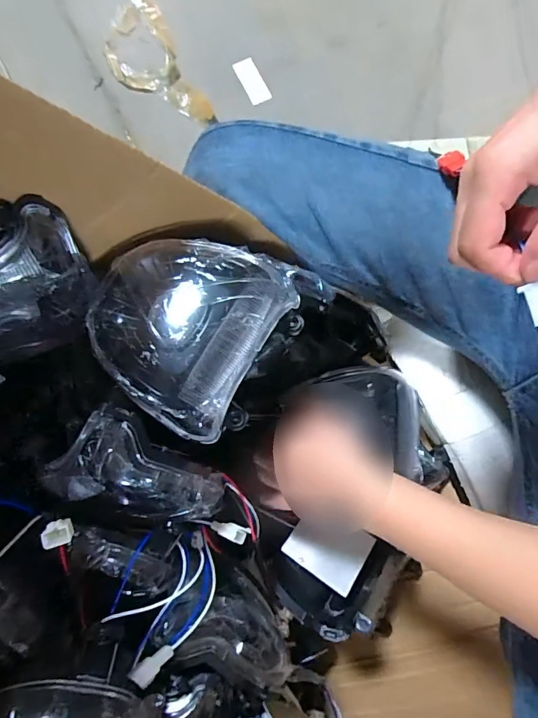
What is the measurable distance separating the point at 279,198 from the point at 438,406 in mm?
270

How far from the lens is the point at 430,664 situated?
0.456 meters

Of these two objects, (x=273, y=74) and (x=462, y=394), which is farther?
(x=273, y=74)

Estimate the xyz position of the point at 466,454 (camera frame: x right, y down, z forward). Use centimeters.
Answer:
(20.4, 9.8, 45.9)

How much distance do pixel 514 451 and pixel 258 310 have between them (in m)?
0.332

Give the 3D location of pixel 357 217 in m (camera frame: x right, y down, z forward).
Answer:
(0.075, -0.120, 0.378)

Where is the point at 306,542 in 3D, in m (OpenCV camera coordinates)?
(0.036, 0.176, 0.426)

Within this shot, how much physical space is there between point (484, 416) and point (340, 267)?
22.5 cm

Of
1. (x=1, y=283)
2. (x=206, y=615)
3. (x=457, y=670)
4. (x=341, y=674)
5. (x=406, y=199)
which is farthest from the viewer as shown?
(x=341, y=674)

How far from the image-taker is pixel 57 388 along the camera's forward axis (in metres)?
0.347

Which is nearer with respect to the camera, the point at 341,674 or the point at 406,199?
the point at 406,199

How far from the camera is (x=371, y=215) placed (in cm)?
37.6

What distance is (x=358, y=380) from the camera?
0.428m

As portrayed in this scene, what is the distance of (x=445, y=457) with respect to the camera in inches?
18.61

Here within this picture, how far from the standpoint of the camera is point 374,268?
15.79 inches

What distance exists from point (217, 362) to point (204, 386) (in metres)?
0.017

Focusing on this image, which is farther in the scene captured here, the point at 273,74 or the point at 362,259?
the point at 273,74

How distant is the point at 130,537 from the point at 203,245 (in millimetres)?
205

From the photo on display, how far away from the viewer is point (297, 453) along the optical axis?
387mm

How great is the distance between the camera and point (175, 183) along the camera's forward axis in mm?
300

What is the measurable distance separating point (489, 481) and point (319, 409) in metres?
0.195

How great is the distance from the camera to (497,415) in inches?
18.55

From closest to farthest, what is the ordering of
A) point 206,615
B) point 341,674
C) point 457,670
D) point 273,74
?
point 206,615
point 457,670
point 341,674
point 273,74
